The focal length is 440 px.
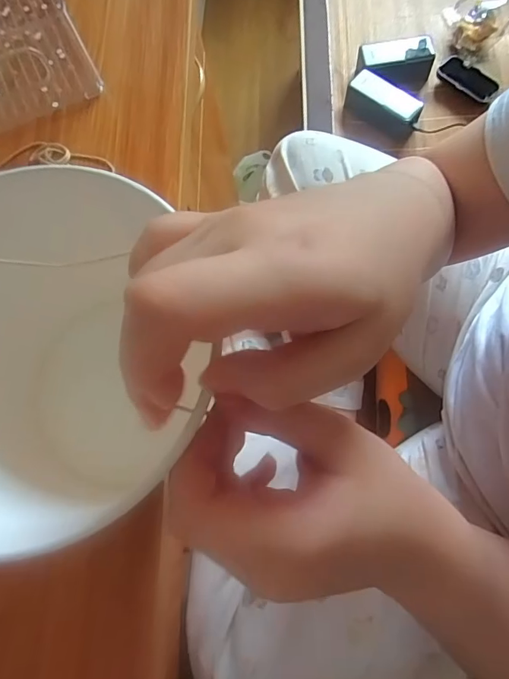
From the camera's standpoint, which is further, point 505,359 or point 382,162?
point 382,162

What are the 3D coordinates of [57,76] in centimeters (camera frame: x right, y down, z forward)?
(-17.4, -23.3, 39.1)

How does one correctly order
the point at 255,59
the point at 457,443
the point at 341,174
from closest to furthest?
the point at 457,443 → the point at 341,174 → the point at 255,59

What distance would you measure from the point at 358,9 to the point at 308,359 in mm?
962

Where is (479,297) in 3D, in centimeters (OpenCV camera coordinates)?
(25.6, -4.8, 48.6)

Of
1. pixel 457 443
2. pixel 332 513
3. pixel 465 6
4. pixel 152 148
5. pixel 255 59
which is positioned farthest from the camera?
pixel 255 59

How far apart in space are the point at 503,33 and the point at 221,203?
590 mm

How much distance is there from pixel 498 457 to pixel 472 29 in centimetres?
73.8

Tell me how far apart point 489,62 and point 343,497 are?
34.62 inches

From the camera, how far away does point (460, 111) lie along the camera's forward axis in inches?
28.48

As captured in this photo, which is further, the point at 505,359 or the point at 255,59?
the point at 255,59

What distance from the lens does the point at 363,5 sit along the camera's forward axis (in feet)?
2.714

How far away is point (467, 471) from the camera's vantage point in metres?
0.429

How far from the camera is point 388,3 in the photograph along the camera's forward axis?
822 mm

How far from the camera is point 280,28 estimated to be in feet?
3.998

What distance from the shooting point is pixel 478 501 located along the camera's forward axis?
0.421 meters

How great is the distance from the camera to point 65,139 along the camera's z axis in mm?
377

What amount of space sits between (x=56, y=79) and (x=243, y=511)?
0.406 metres

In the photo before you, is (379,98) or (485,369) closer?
(485,369)

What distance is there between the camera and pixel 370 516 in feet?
0.580

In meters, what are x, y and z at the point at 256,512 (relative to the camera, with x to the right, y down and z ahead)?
(0.001, 0.063, 0.165)

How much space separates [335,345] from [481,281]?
41.1 cm

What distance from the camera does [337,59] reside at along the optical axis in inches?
32.06
